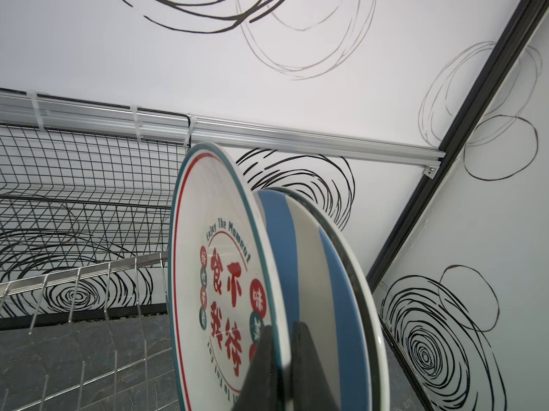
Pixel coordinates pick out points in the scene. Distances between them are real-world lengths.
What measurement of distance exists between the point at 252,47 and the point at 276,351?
36.9 cm

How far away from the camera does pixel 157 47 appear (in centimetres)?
31.5

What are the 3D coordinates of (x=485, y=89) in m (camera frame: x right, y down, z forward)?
(0.402, -0.206, 0.418)

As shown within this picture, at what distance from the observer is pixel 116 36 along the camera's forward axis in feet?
0.99

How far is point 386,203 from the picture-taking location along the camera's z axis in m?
0.56

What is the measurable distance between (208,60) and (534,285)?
0.61m

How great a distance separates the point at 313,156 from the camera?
17.97 inches

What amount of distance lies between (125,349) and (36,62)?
0.47 metres

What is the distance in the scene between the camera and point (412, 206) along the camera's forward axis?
0.56 m

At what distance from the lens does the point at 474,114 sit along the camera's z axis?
44.2 cm

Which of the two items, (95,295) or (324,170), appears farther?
(95,295)

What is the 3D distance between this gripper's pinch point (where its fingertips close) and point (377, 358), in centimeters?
4.7

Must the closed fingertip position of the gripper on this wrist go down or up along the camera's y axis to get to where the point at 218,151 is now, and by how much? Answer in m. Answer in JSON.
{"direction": "up", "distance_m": 0.076}

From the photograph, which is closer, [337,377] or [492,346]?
[337,377]

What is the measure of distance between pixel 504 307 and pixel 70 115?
0.74 meters

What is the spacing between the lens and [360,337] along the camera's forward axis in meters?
0.10

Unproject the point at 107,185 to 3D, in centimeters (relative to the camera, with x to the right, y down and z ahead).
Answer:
(-27.7, -3.1, 39.5)

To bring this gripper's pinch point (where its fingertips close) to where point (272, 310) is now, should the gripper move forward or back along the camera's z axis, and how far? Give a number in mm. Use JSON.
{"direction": "back", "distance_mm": 20}

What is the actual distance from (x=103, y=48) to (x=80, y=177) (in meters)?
0.18

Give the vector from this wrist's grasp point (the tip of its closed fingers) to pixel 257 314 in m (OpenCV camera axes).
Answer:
(-0.012, 0.006, 0.031)

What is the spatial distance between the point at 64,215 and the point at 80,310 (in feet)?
0.79

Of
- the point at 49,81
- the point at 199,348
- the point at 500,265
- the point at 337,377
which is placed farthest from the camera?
the point at 500,265

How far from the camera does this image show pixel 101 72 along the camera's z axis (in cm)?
31.9

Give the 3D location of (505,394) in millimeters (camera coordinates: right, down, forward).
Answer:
(411, 314, 391)

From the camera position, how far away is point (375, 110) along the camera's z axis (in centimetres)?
42.3

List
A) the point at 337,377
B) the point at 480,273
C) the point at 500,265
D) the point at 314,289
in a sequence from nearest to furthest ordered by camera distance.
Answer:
the point at 337,377 → the point at 314,289 → the point at 500,265 → the point at 480,273
